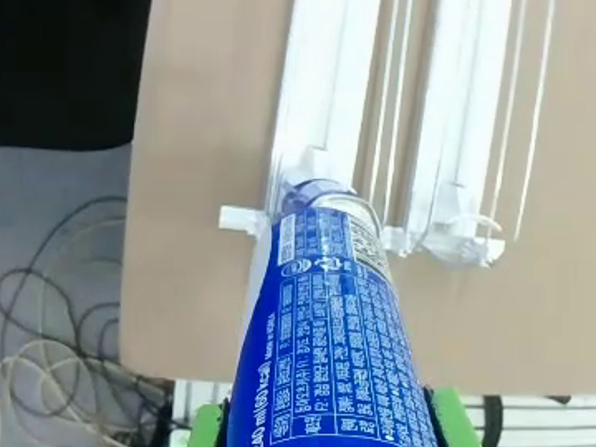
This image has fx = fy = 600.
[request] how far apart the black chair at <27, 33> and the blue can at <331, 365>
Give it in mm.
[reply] 948 millimeters
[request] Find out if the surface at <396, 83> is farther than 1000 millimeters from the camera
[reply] no
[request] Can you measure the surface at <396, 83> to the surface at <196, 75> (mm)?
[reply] 161 millimeters
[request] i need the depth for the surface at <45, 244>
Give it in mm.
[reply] 1358 millimeters
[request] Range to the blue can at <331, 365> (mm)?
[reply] 124 millimeters
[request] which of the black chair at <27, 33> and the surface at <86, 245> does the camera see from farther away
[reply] the surface at <86, 245>
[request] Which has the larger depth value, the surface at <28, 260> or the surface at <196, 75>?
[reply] the surface at <28, 260>
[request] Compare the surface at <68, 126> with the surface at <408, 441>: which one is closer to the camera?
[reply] the surface at <408, 441>
